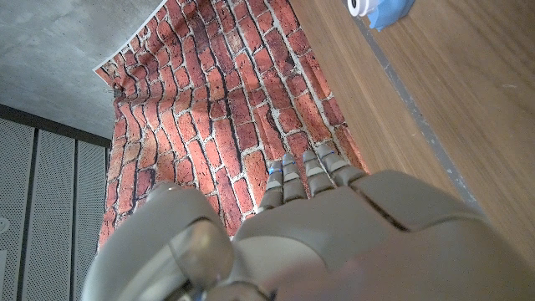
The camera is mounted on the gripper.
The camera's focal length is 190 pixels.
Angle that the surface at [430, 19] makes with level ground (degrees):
0 degrees
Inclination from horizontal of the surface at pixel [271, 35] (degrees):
83 degrees
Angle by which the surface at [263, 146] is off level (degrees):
82 degrees
